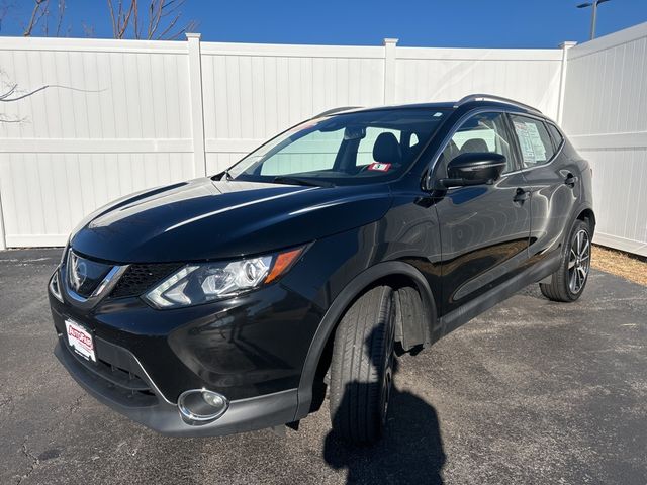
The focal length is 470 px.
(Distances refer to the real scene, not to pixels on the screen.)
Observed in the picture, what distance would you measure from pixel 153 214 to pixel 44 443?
1.33 m

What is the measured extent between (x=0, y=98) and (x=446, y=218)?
22.7ft

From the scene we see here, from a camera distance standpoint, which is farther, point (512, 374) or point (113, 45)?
point (113, 45)

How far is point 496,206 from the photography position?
2992 mm

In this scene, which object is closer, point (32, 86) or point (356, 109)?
point (356, 109)

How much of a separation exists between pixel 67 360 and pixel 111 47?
232 inches

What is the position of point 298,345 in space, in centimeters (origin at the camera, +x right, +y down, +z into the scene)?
(-10, 41, 189)

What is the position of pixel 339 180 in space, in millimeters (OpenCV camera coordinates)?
(86, -341, 2602)

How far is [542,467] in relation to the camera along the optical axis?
86.1 inches

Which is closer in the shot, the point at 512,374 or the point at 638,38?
the point at 512,374

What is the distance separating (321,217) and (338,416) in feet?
2.99

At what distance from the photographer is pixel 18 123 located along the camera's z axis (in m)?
6.82

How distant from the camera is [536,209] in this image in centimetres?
344

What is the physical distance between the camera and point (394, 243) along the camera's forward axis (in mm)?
2234

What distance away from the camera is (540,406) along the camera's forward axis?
271 cm

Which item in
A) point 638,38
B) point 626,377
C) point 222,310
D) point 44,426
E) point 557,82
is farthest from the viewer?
point 557,82

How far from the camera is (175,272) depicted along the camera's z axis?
181 cm

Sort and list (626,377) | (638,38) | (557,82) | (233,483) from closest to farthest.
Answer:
(233,483)
(626,377)
(638,38)
(557,82)

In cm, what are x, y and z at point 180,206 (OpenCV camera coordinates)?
(-69, -17, 229)

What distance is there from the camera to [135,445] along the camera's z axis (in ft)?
7.84

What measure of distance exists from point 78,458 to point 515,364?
2.69 meters

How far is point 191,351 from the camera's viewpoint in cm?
177

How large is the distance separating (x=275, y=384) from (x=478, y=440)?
1.18 meters
